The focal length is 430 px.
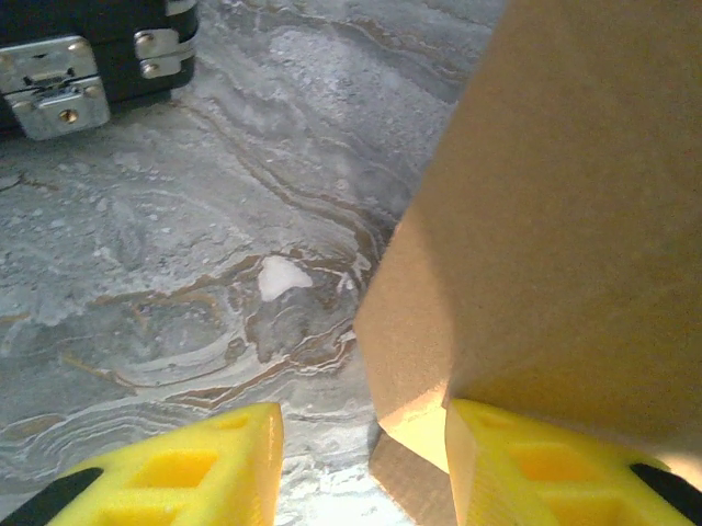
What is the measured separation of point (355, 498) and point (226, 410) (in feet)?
0.19

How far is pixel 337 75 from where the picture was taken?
0.22 meters

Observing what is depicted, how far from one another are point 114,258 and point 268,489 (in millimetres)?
113

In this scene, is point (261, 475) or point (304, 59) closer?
point (261, 475)

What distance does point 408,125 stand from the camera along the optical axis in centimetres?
22.4

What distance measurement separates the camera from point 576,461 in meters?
0.07

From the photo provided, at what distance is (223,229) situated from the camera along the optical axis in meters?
0.17

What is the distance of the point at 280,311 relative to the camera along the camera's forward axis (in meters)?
0.17

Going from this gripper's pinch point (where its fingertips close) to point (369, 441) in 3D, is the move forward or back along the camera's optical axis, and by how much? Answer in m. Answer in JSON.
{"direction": "forward", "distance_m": 0.073}

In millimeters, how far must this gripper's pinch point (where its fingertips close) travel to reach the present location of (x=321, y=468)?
77

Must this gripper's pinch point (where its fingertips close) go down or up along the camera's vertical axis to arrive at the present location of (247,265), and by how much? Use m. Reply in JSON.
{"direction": "up", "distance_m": 0.034}

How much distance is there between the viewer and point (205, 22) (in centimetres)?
20.2

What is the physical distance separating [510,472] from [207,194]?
0.15m

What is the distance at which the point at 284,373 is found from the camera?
6.45 inches

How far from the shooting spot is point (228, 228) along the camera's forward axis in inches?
6.86

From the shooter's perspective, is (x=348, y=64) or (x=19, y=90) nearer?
(x=19, y=90)

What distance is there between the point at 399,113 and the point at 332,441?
161mm

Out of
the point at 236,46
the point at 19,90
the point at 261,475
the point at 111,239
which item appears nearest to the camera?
the point at 261,475

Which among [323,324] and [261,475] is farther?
[323,324]

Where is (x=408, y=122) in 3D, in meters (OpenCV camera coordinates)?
(0.027, -0.074, 0.224)

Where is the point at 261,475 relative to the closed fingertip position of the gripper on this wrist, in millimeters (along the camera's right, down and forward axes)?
(-18, 3, -17)

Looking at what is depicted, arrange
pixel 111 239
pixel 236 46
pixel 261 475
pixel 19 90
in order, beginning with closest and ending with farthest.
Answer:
pixel 261 475
pixel 19 90
pixel 111 239
pixel 236 46

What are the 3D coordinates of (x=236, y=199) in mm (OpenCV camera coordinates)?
(-50, -27, 179)

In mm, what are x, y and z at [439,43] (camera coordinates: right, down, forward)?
(49, -130, 252)

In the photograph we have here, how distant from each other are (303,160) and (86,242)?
0.306ft

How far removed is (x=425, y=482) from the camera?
0.535 ft

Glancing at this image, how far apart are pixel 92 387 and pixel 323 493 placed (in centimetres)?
8.8
